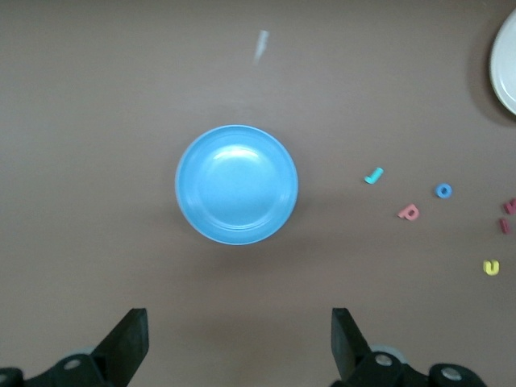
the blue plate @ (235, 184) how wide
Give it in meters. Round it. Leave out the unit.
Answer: 0.20
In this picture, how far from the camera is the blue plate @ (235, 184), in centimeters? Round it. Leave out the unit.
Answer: 53
